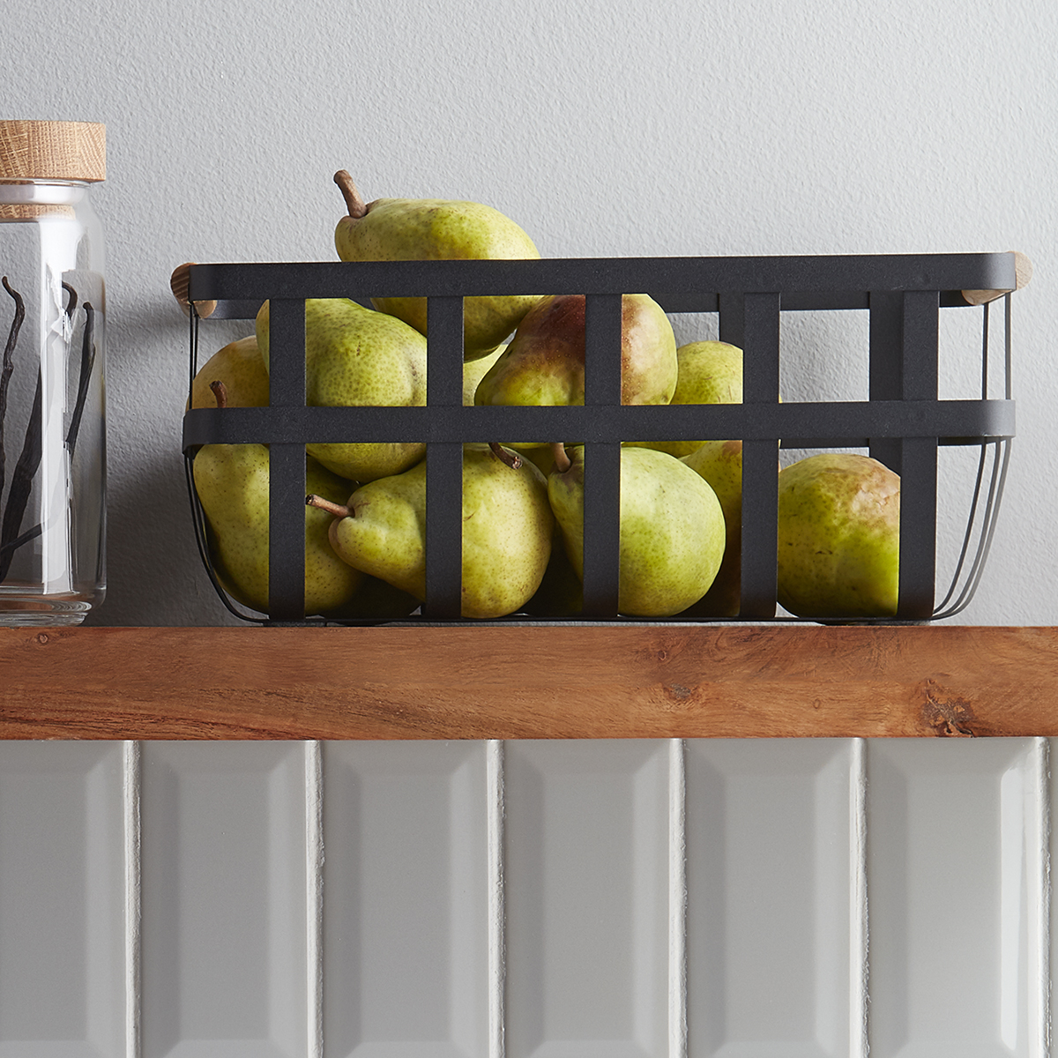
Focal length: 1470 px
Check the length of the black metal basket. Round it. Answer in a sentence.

Tip to tip, the black metal basket measures about 34 cm.

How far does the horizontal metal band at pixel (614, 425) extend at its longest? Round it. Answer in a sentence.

The span of the horizontal metal band at pixel (614, 425) along its longest direction is 34 cm.

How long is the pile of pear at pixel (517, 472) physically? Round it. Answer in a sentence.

In real life, the pile of pear at pixel (517, 472) is about 31 cm long.

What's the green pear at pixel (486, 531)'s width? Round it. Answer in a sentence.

The width of the green pear at pixel (486, 531) is 7 cm.

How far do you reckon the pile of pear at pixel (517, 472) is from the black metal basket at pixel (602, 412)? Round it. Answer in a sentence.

A string stretched from the pile of pear at pixel (517, 472) to the black metal basket at pixel (602, 412) would measure 5 cm.

